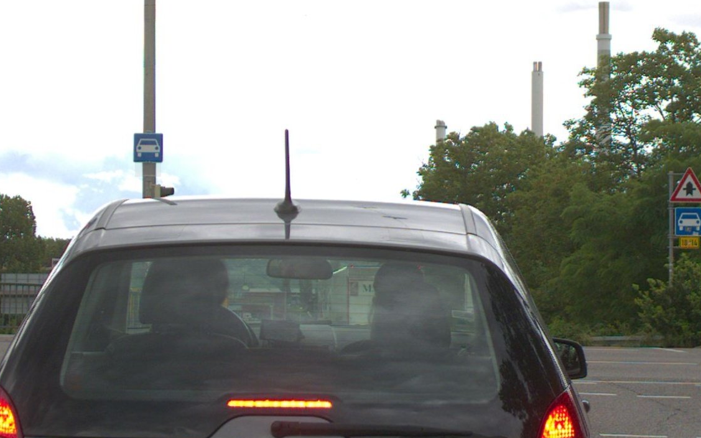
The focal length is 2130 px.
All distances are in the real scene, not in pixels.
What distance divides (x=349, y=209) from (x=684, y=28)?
70.6m

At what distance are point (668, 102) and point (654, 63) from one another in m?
2.56

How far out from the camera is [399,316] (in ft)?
19.4

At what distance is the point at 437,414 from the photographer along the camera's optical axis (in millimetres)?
5461

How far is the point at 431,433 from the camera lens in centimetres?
514

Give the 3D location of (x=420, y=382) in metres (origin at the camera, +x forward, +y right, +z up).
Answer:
(5.56, 0.18, -0.42)

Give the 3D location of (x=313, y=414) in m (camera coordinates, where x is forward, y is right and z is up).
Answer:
(5.39, -0.09, -0.49)

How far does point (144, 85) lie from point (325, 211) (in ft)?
126

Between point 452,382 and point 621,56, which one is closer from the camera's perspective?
point 452,382

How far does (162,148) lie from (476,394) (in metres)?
38.8

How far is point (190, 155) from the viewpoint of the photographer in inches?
1716

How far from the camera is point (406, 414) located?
214 inches

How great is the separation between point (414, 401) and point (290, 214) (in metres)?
0.92

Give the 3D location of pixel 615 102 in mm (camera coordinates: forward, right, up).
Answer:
(73409, 9145, 3987)

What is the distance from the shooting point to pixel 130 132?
4357 cm

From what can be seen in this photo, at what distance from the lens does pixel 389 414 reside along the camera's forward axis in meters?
5.53

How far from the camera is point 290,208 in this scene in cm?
598

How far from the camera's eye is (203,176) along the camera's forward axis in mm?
43633

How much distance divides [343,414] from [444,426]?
0.47m
